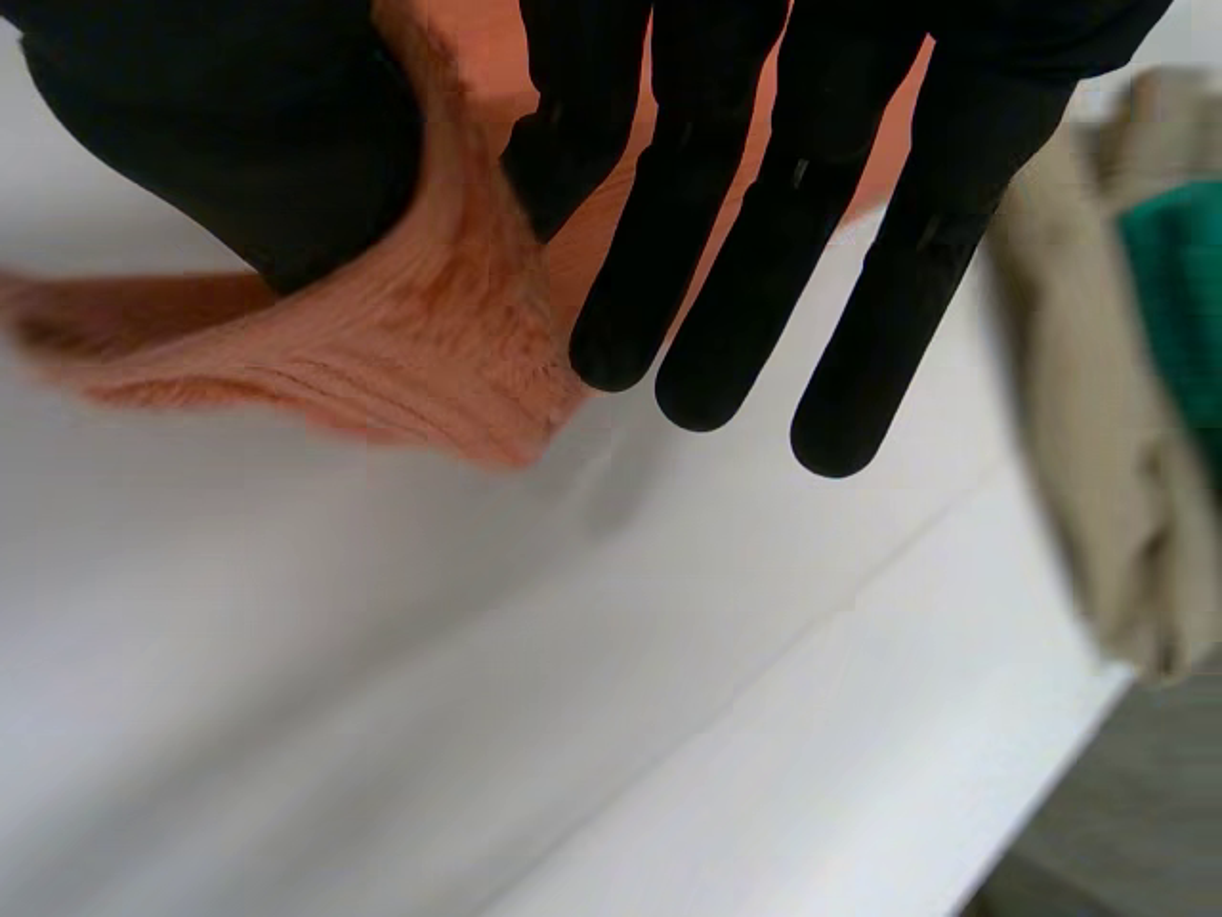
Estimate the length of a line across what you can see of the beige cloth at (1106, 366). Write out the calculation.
True span ≈ 21.2 cm
Opposite edges: (1106, 127), (1106, 648)
Span in the image = 648 - 127 = 521 px
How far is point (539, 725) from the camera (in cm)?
19.9
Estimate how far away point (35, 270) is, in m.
0.164
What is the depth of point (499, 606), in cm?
19.5
